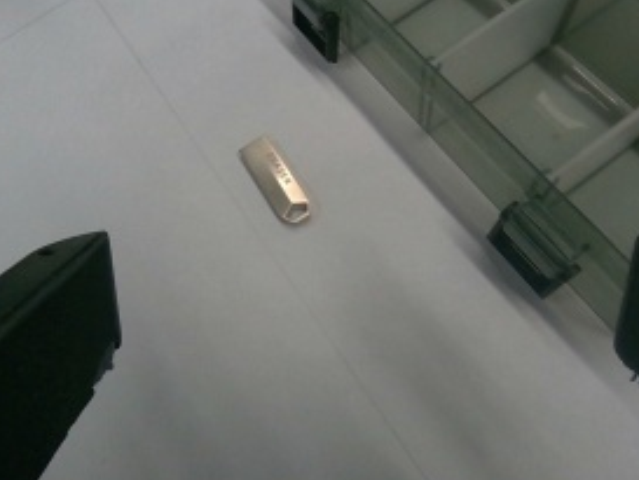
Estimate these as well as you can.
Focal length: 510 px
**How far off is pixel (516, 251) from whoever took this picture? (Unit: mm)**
157 millimetres

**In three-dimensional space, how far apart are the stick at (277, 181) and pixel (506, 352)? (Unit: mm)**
97 millimetres

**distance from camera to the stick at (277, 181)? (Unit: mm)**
187 millimetres

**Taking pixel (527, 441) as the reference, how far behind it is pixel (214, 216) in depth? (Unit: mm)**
37 millimetres

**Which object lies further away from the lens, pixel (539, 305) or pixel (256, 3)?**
pixel (256, 3)

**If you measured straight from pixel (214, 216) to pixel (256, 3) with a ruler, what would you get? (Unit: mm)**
100 millimetres

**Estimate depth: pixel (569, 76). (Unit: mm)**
187 millimetres

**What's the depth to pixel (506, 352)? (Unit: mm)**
162 millimetres

